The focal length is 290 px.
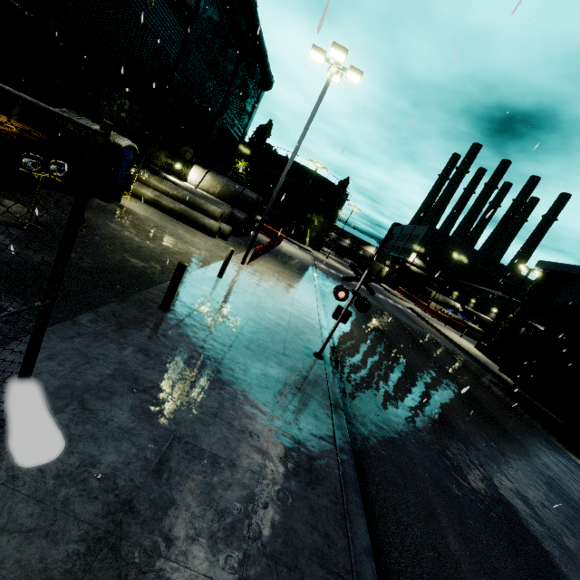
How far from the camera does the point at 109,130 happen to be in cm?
237

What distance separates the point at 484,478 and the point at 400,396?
111 inches

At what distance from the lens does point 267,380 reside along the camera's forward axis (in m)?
6.01

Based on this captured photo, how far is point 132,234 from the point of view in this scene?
36.4 ft

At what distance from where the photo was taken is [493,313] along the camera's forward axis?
45031 mm

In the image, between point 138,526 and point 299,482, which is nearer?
point 138,526

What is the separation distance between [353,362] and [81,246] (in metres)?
9.06

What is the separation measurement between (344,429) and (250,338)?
3082 millimetres

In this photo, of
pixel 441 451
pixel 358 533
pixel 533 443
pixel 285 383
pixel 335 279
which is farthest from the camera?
pixel 335 279

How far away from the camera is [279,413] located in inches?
204

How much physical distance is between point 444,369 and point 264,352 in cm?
1333

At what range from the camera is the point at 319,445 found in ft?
16.2

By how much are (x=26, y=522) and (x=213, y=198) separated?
22.8 meters

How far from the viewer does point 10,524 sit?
2.30 metres

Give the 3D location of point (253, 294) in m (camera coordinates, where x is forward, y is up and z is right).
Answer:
(10.98, -0.15, -1.39)

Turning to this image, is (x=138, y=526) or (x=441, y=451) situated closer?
(x=138, y=526)

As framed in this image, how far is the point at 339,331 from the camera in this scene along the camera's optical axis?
1302 centimetres

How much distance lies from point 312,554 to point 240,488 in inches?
40.8

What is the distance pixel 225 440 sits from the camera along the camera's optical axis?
4.06 meters

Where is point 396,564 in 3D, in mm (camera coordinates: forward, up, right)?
(3902, -3689, 1433)

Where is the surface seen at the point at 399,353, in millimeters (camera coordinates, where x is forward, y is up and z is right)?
(14477, -3189, 5451)

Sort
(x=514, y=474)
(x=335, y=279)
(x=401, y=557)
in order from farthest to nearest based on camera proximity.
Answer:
(x=335, y=279), (x=514, y=474), (x=401, y=557)

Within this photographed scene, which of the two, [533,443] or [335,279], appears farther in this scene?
[335,279]
